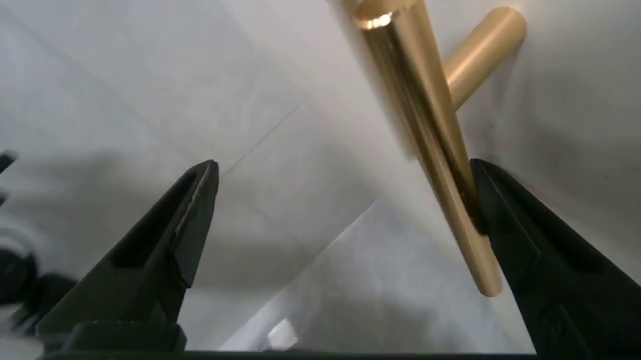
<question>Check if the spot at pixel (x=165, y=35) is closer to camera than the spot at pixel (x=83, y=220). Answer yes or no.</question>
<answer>Yes.</answer>
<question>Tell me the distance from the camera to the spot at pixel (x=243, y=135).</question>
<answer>23.4 inches.</answer>
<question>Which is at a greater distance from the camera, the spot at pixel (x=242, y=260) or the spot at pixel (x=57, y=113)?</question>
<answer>The spot at pixel (x=242, y=260).</answer>
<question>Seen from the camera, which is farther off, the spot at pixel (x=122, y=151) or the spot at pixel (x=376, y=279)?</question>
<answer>The spot at pixel (x=376, y=279).</answer>
